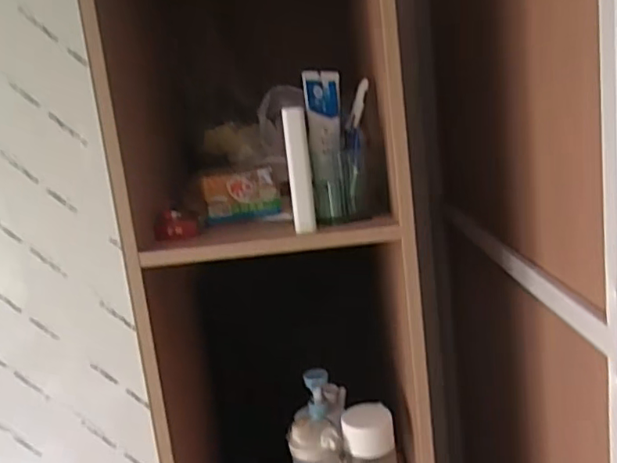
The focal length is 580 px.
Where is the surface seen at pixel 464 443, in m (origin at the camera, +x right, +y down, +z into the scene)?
(0.401, 0.545, 1.490)

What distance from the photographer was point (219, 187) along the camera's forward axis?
84.7cm

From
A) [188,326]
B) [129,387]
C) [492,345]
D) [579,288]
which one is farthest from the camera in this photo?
[492,345]

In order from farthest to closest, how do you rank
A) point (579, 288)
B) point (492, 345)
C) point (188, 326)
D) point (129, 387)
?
point (492, 345)
point (188, 326)
point (129, 387)
point (579, 288)

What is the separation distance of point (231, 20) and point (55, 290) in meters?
0.539

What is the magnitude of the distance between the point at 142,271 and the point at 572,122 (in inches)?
20.70

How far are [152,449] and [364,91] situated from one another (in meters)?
0.553

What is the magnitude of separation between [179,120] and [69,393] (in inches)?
19.68

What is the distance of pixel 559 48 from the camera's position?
63.5 centimetres

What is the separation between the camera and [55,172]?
69.9 cm

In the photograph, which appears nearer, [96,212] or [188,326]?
[96,212]

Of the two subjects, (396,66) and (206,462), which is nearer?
(396,66)

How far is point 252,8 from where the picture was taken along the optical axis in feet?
3.202

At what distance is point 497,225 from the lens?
875 millimetres

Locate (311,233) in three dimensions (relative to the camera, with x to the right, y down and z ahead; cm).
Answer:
(0.4, 0.2, 73.7)

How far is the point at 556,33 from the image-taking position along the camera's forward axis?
2.076 ft

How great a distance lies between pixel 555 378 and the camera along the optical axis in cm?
73.7

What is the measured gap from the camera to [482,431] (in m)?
1.432

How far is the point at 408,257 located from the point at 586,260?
19.6 centimetres

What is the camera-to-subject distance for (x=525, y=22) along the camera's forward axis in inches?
27.54

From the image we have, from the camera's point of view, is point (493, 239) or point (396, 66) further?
point (493, 239)

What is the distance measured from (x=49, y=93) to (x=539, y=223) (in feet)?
2.035

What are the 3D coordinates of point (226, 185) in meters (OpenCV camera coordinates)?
(-0.120, -0.067, 0.848)
